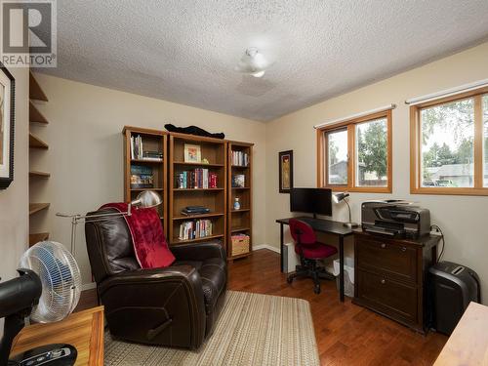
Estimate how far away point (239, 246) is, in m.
3.326
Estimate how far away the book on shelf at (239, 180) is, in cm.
349.8
